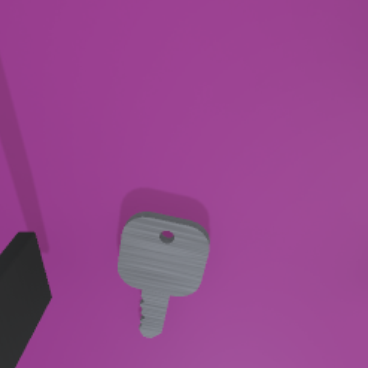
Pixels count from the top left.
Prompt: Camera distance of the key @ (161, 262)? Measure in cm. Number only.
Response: 11.0

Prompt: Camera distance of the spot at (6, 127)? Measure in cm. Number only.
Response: 10.3

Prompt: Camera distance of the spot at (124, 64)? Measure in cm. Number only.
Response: 9.4

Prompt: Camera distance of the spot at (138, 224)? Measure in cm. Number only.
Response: 10.6

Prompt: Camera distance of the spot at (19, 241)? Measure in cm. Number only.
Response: 10.2

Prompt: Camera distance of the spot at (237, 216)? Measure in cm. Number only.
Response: 10.6

